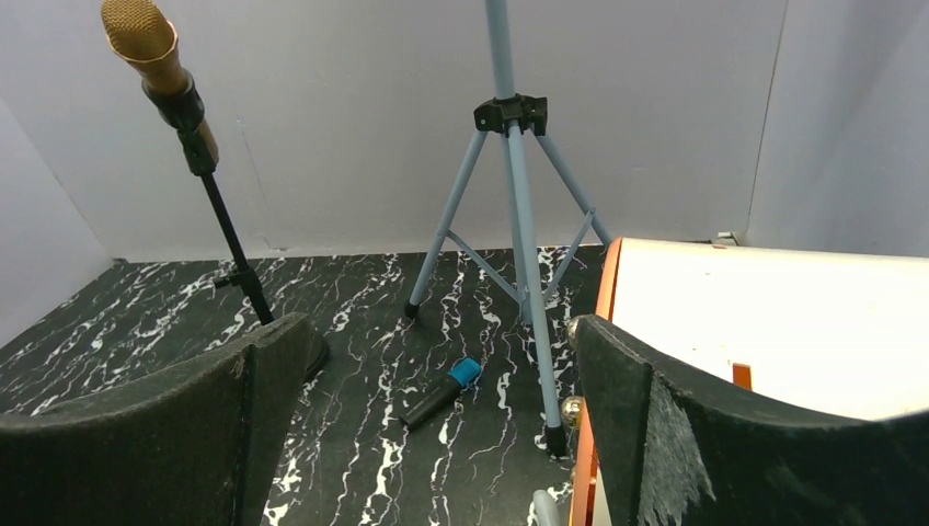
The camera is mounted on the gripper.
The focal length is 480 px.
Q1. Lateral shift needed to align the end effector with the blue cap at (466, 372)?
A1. 1.1 centimetres right

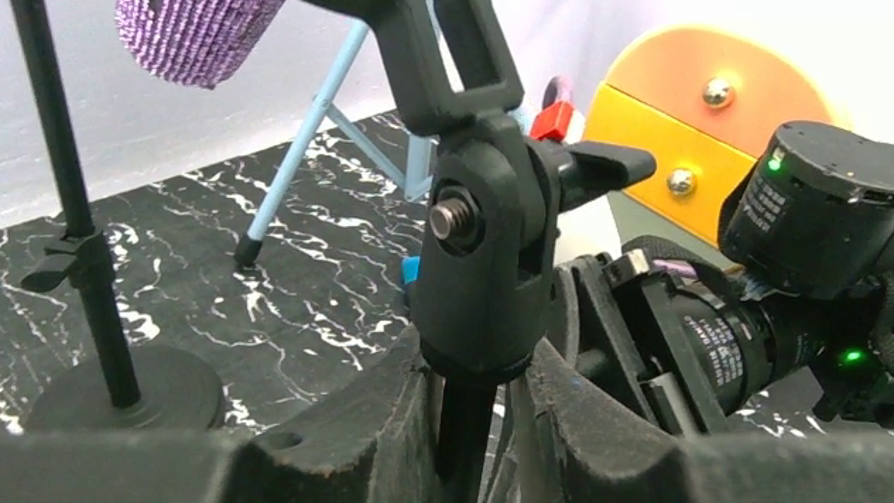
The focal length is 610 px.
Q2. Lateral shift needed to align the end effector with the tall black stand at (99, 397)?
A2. 24.0 centimetres left

